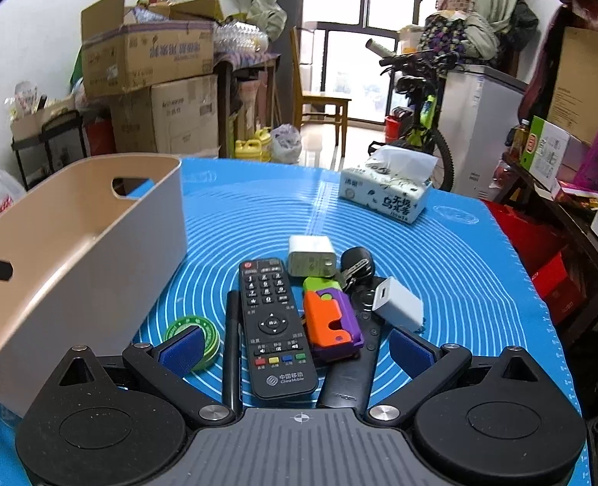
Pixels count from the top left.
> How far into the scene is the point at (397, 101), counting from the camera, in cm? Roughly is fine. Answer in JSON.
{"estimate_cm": 266}
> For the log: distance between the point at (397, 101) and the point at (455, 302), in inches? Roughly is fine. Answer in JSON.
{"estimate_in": 117}
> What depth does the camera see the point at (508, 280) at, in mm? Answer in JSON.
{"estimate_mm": 322}
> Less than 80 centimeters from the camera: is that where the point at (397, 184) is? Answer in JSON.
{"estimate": true}
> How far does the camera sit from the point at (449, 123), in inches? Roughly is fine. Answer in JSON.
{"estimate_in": 56}
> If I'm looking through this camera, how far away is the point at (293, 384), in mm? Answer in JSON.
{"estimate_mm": 187}
